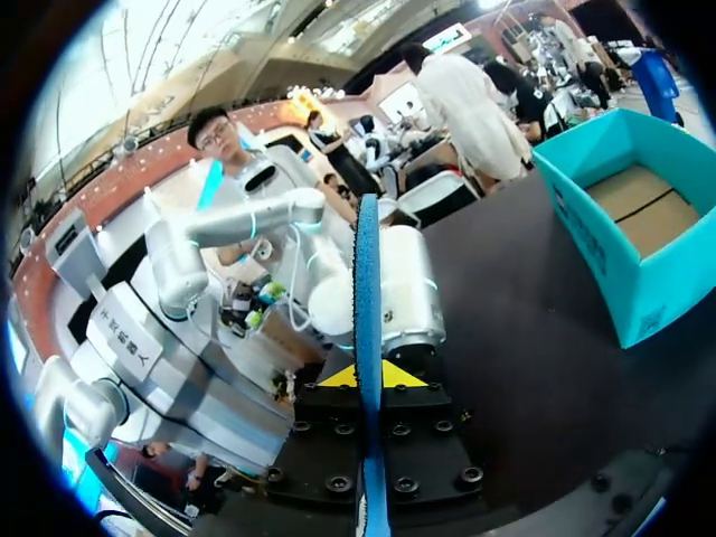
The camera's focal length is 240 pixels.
[request] between the point at (265, 91) and the point at (282, 293) which is further from camera
[reply] The point at (265, 91)
[request] Give the depth of the point at (527, 330) relative to the camera.
[reply] Approx. 28.7 cm
[request] the depth at the point at (548, 216)?
[reply] Approx. 39.5 cm
[request] How far away does the point at (561, 213) sit from the point where this was shot?
[reply] Approx. 33.7 cm
[request] Estimate depth: the point at (538, 366).
[reply] Approx. 23.6 cm
